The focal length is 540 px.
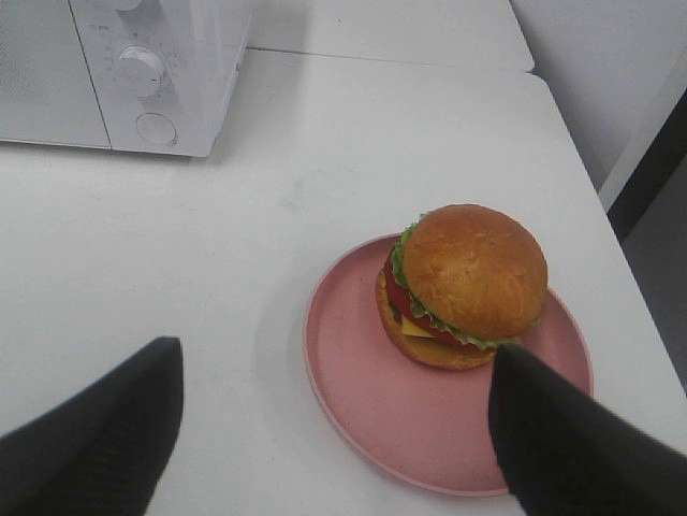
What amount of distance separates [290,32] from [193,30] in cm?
30.3

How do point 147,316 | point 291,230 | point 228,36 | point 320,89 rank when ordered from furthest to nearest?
1. point 320,89
2. point 228,36
3. point 291,230
4. point 147,316

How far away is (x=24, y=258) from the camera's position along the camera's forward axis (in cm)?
43.4

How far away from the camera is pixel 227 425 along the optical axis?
34.8 centimetres

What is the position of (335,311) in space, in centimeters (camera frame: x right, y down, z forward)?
(-0.7, 5.3, 39.4)

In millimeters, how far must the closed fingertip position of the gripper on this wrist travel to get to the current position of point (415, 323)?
234

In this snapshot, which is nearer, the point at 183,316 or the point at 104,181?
the point at 183,316

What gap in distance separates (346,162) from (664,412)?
335 millimetres

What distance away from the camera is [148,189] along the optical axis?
1.626 ft

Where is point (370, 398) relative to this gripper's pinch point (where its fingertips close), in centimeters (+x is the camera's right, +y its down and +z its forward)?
(1.7, 7.4, 23.5)

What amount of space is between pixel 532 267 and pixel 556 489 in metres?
0.25

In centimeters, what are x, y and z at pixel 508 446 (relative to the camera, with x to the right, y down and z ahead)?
(3.4, 4.3, 11.3)

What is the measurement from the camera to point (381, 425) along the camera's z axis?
34.4cm

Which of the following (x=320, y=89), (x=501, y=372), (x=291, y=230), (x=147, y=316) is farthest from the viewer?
(x=320, y=89)

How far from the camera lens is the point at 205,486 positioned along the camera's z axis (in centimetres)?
32.2

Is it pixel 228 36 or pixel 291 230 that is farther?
pixel 228 36

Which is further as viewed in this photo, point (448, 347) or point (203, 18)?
point (203, 18)

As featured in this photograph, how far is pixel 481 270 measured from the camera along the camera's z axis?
12.85 inches

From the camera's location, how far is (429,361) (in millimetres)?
361

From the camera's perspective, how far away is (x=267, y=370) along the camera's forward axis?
37.5cm

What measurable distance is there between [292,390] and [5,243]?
27.3 centimetres

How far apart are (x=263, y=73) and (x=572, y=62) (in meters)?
0.38

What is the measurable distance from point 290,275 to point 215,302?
6.2cm

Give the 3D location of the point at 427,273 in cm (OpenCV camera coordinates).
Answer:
(5.2, 2.2, 33.7)

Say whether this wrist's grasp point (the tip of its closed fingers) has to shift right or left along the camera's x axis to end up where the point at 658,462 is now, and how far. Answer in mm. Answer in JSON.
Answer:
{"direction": "right", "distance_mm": 44}

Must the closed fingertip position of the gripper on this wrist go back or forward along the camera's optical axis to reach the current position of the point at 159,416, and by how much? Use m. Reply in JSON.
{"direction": "back", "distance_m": 0.020}

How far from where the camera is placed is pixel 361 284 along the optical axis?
41.1cm
